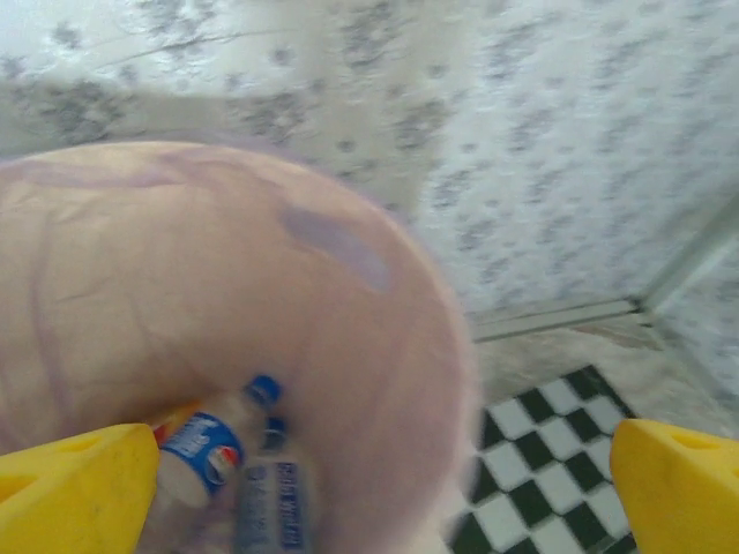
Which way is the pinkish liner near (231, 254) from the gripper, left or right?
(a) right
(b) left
(b)
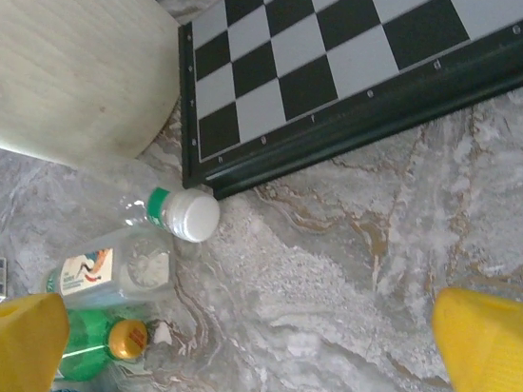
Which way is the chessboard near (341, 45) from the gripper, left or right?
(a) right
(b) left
(a)
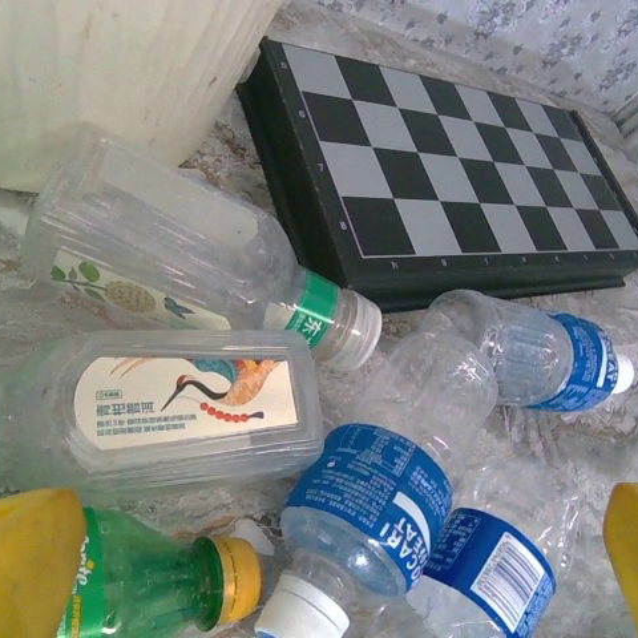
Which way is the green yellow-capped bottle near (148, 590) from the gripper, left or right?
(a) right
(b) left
(b)
